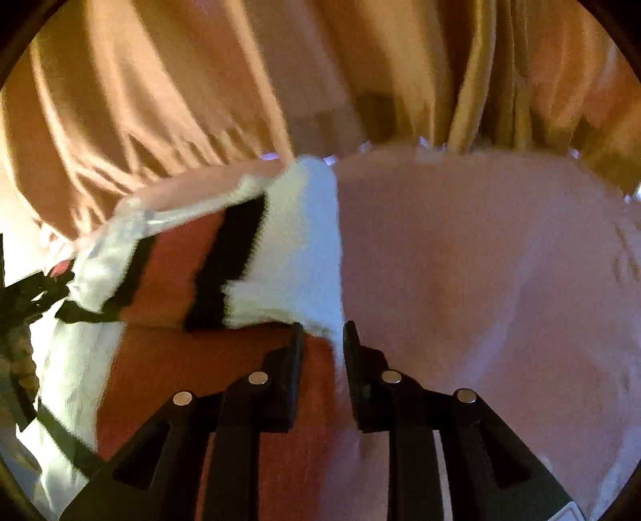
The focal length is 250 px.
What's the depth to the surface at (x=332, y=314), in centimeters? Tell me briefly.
The surface at (x=332, y=314) is at a depth of 15.2cm.

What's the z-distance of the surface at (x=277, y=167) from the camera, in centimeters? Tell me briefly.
The range from the camera to the surface at (x=277, y=167) is 32.3cm.

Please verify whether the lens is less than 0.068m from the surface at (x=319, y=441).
Nope

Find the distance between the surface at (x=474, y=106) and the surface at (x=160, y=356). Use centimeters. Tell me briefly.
From the surface at (x=474, y=106) to the surface at (x=160, y=356) it is 43.6cm.

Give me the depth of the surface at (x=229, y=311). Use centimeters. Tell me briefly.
The distance from the camera to the surface at (x=229, y=311) is 17.3cm.

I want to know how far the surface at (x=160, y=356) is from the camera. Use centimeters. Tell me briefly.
Looking through the camera, the surface at (x=160, y=356) is about 17.1cm away.

